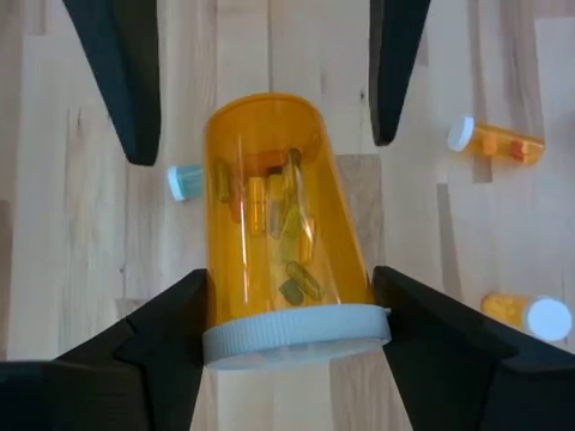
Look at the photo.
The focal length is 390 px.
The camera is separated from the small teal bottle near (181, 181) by 298 mm.
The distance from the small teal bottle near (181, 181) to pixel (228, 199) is 209 mm.
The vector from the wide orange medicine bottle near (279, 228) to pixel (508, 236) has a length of 289 mm.
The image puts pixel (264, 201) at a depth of 96 mm.
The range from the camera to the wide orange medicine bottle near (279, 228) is 92 mm.
